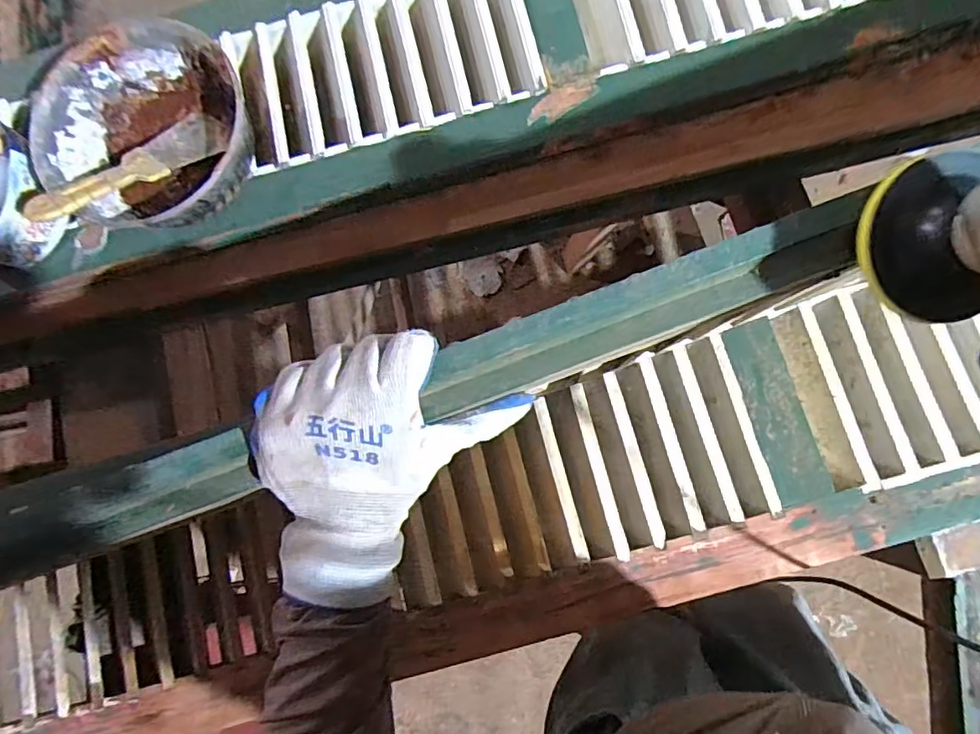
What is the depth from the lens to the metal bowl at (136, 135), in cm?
58.0
